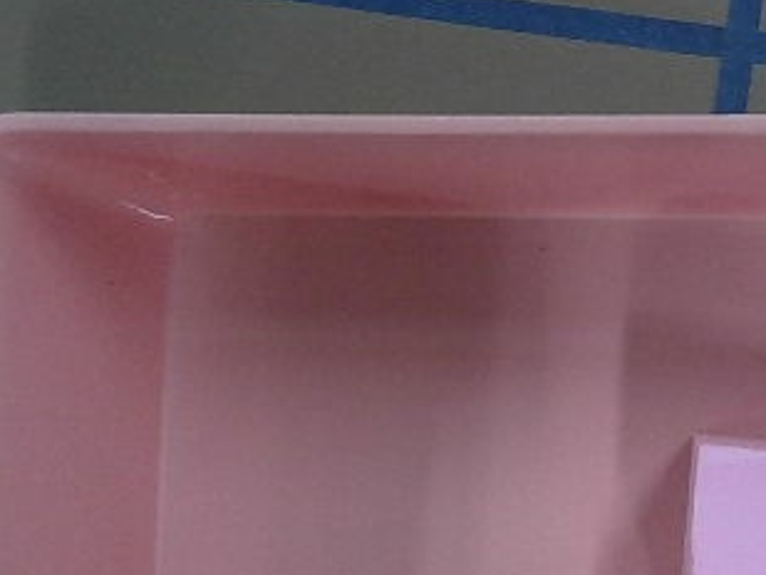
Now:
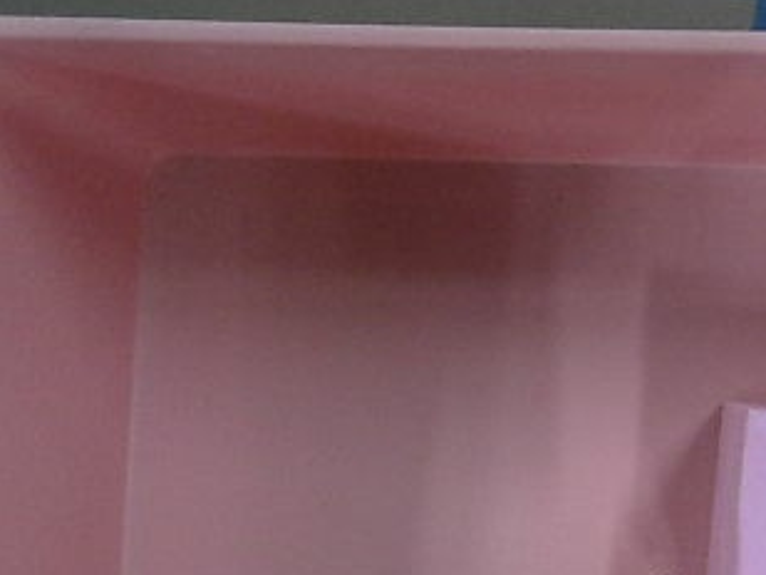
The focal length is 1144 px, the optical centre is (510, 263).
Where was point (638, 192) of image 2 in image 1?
[614, 242]
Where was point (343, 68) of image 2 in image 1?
[333, 149]
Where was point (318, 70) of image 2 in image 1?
[312, 151]
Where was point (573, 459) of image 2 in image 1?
[559, 487]
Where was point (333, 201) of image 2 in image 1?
[338, 255]
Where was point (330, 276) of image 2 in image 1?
[337, 323]
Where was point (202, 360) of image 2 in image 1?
[223, 400]
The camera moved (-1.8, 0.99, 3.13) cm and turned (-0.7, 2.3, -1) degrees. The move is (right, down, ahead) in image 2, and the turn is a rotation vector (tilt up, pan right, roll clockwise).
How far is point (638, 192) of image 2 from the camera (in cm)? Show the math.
Same point in image 1: (614, 242)
Lens distortion: small
Corrected for the turn = (614, 242) rotated by (0.7, -2.3, 1) degrees = (568, 230)
Disparity in x = 568 - 638 = -70 px
Pixels from centre = 568 - 510 = 58 px
Depth = (focal length · move right - pixels from centre · move ahead) / disparity = (1144 · (-1.8) - 58 · 3.13) / (-70) = (-2059.2 - 181.54) / (-70) = -2240.74 / (-70) = 32.0 cm
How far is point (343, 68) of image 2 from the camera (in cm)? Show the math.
Same point in image 1: (333, 149)
Lens distortion: small
Corrected for the turn = (333, 149) rotated by (0.7, -2.3, 1) degrees = (288, 131)
Disparity in y = 131 - 68 = 63 px
Pixels from centre = 131 - 263 = -132 px
Depth = (focal length · move down - pixels from centre · move ahead) / disparity = (1144 · 0.99 - (-132) · 3.13) / 63 = (1132.56 - (-413.16)) / 63 = 1545.72 / 63 = 24.5 cm
